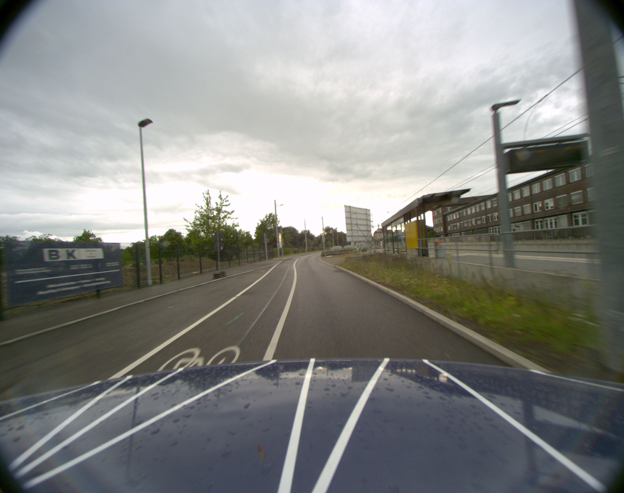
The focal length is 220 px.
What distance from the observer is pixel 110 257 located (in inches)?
337

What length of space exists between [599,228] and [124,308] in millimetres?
10199

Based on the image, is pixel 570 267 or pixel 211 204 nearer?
pixel 570 267

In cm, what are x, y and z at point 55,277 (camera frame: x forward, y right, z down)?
(676, -794, 87)

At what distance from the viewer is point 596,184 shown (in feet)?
7.37

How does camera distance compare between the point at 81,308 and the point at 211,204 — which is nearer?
the point at 81,308

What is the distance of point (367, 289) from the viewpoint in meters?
8.26

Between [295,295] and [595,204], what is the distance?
6.90 meters

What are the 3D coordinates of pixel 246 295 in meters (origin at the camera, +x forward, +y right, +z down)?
(8.05, -2.46, 1.73)

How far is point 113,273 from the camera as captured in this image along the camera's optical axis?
28.3 ft

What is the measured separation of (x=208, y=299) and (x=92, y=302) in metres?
4.19

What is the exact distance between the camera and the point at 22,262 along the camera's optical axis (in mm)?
6015

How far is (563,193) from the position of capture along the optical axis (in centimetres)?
3939

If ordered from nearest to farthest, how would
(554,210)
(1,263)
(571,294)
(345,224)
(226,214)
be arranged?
(571,294) < (1,263) < (345,224) < (226,214) < (554,210)

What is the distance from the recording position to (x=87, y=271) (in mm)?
7698

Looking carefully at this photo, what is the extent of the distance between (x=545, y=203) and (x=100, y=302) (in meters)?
65.2

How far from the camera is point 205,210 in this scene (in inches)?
1571

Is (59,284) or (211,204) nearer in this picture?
(59,284)

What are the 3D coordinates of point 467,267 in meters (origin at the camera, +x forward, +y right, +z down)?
(7.17, 5.05, 0.60)

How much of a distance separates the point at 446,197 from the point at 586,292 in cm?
867

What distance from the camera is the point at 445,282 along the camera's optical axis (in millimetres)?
7474

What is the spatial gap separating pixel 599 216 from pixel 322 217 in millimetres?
33499

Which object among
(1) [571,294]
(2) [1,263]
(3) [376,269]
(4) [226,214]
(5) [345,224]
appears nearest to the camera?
(1) [571,294]
